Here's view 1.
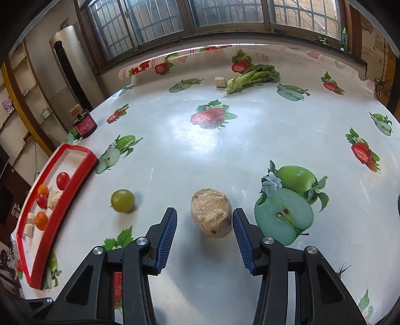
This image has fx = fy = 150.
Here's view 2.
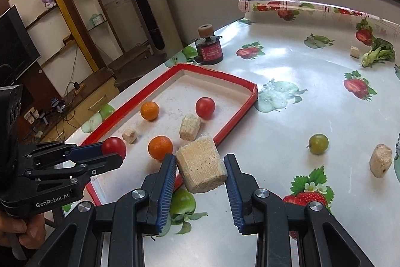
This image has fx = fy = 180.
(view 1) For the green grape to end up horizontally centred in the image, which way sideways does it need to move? Right
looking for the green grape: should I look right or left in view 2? Right
